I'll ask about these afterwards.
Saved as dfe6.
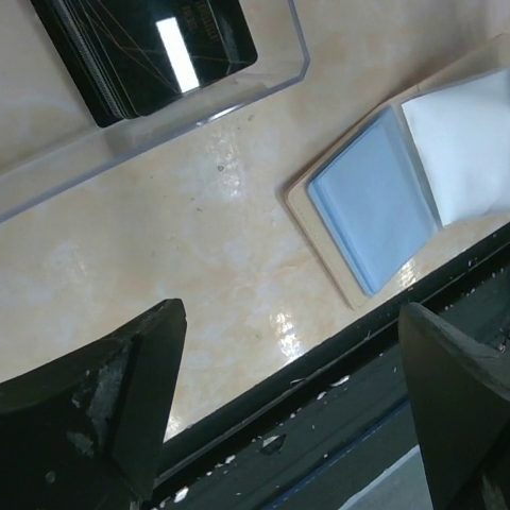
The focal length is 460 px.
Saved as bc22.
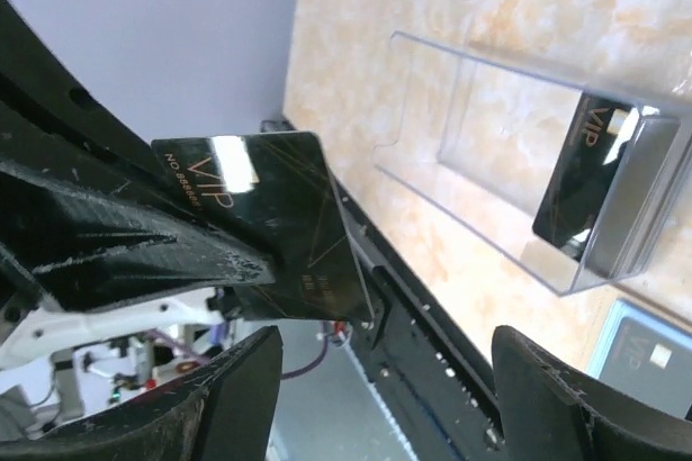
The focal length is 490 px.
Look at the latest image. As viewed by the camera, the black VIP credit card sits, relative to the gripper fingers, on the right.
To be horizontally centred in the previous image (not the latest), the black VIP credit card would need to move right.
